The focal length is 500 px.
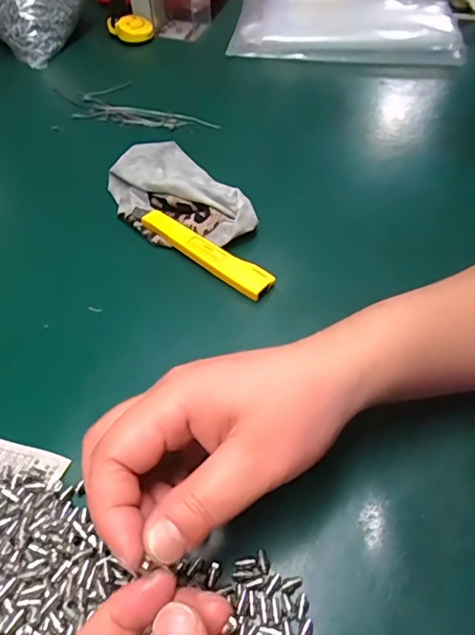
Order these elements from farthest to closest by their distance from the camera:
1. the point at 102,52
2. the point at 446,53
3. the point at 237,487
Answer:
the point at 102,52
the point at 446,53
the point at 237,487

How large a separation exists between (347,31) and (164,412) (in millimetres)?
537

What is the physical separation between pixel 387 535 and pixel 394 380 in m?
0.078

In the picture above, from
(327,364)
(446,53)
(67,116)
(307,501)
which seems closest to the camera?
(327,364)

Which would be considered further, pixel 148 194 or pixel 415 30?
pixel 415 30

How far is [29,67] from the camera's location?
22.30 inches

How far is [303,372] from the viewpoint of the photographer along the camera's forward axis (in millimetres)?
211

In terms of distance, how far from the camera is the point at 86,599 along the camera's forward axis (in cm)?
22.0

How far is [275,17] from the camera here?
2.007 feet

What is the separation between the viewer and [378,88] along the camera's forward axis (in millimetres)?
517

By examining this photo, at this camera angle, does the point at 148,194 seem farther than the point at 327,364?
Yes

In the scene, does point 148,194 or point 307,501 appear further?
point 148,194

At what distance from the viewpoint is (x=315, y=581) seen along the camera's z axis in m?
0.229

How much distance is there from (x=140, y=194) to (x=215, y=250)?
0.091 m

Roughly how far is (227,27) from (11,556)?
62.7cm

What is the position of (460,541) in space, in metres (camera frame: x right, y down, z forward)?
(0.107, 0.107, 0.238)

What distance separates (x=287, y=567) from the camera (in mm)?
234

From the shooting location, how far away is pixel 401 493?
0.834 ft

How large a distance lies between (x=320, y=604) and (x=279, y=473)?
75 mm

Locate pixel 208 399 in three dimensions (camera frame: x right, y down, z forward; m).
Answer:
(-0.011, 0.033, 0.200)

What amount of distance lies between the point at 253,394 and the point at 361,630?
114 millimetres

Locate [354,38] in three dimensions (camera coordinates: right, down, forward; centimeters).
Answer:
(13.4, -32.0, 56.5)

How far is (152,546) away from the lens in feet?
0.594
